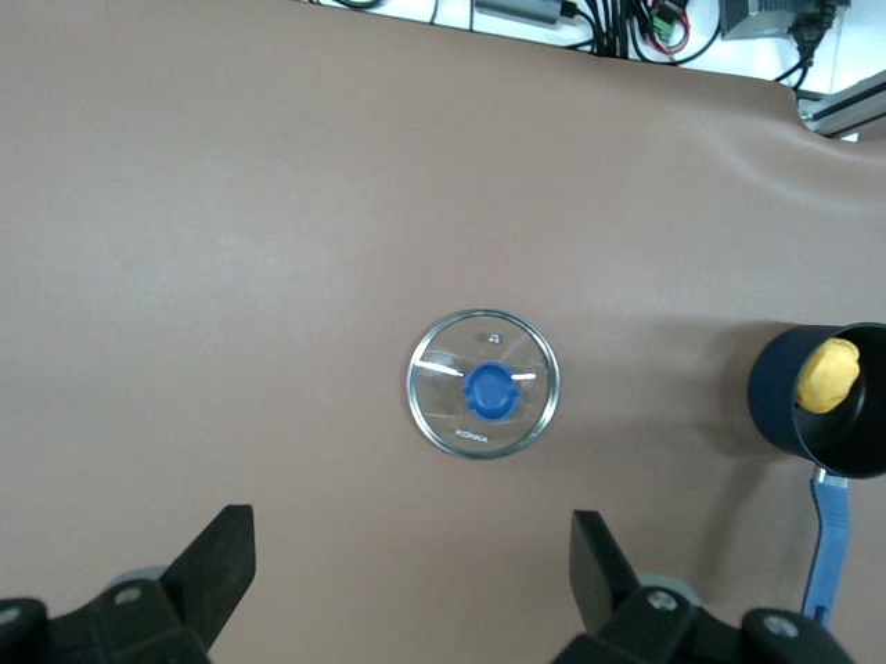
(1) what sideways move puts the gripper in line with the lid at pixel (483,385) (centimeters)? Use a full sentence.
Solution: Taken left-right from the claw, the lid at pixel (483,385) is located 4.8 cm to the right.
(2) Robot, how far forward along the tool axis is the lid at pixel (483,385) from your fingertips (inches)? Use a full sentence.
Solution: The forward offset of the lid at pixel (483,385) from the gripper's fingertips along the approach axis is 15.7 in.
